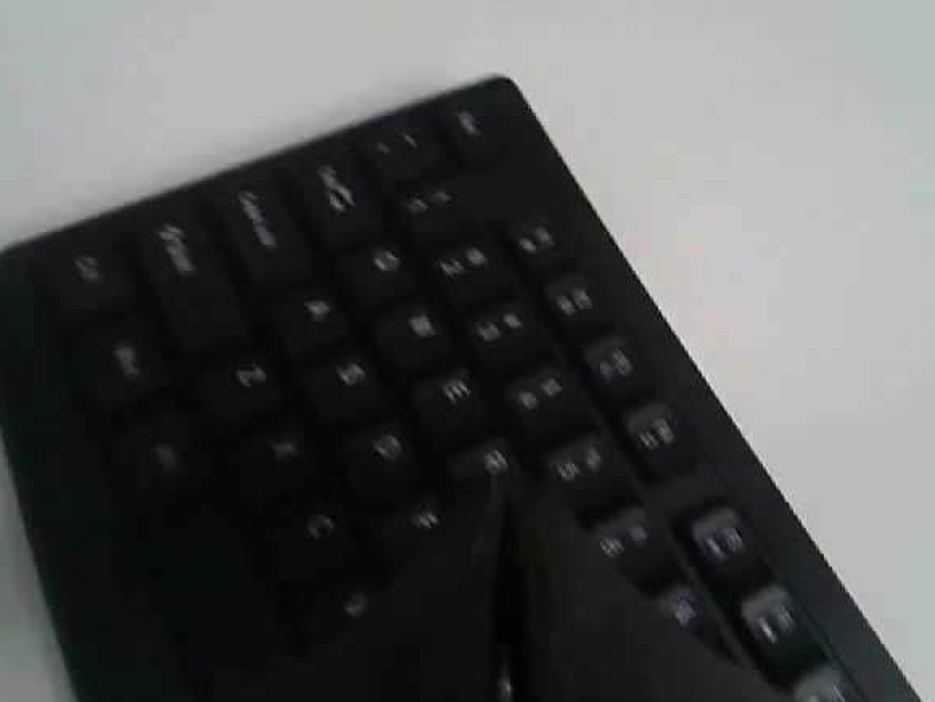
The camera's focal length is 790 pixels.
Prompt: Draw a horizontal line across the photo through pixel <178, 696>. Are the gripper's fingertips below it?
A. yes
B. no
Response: B

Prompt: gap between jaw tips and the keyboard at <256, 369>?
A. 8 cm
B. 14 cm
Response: A

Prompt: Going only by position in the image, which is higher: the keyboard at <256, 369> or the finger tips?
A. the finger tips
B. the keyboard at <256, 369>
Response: B

